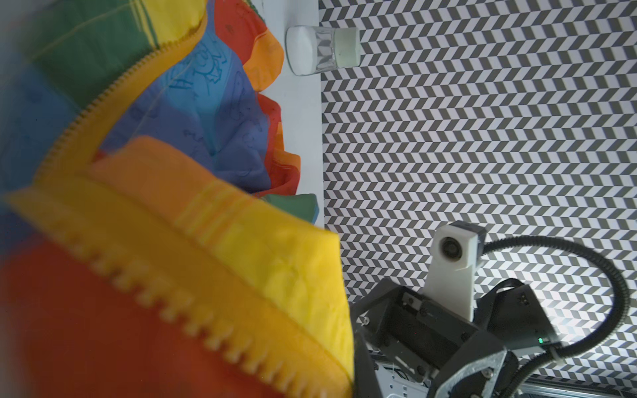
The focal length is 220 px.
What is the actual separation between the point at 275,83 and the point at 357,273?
1.905 feet

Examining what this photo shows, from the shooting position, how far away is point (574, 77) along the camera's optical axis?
1.549 ft

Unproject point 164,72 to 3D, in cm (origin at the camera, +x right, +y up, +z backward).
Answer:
(-10.0, 7.6, -12.6)

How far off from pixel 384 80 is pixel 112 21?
0.551 metres

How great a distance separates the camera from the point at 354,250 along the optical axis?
2.374 feet

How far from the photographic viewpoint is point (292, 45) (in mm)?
356

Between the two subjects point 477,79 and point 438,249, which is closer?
point 438,249

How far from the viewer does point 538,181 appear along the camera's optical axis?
542 millimetres

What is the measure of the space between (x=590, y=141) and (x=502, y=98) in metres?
0.207

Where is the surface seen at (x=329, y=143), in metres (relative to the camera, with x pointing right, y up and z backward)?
(-0.031, 0.191, -0.630)

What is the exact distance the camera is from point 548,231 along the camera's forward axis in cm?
56.8

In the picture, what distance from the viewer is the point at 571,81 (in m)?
0.475

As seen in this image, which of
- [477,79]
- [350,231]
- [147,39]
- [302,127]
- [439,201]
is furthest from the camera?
[350,231]

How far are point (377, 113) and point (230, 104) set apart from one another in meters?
0.464

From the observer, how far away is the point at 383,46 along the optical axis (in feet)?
1.746

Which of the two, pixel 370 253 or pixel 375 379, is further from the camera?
pixel 370 253

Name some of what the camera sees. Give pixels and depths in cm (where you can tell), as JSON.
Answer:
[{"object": "jacket", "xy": [206, 241]}, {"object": "pale green lid", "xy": [347, 48], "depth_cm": 34.1}]

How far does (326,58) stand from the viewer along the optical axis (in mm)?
363
